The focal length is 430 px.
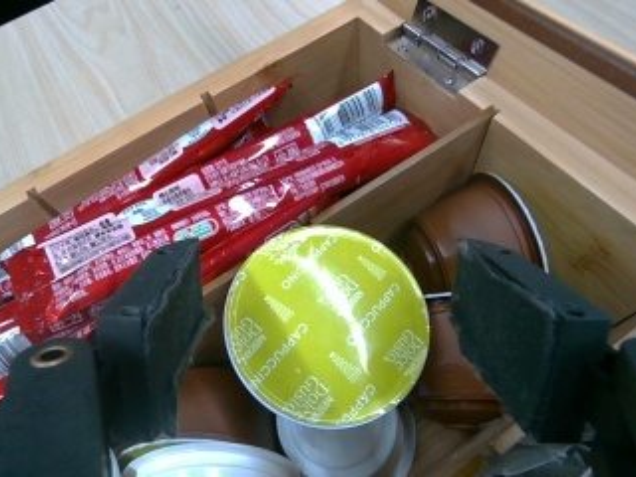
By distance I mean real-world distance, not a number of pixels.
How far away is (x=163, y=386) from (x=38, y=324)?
0.227 ft

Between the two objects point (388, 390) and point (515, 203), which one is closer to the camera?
point (388, 390)

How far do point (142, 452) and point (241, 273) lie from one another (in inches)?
2.15

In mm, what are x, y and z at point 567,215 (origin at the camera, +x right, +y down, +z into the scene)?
(73, -7, 132)

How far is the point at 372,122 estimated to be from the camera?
161 millimetres

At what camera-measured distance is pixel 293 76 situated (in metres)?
0.163

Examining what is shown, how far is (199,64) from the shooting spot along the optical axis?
10.99 inches

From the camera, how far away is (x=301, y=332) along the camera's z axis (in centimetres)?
10.9

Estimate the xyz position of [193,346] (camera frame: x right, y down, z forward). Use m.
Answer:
(-0.024, 0.021, 0.082)

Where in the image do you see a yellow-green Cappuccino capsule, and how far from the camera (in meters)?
(326, 322), 0.111 meters

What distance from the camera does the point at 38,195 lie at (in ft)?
0.471

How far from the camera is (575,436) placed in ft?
0.221

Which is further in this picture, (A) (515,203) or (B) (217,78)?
(B) (217,78)

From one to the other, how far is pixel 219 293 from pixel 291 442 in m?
0.050

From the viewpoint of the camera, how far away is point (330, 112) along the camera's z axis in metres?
0.159

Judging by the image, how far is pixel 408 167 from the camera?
0.435ft

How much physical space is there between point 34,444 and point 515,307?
0.070 metres

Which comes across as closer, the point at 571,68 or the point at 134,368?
the point at 134,368
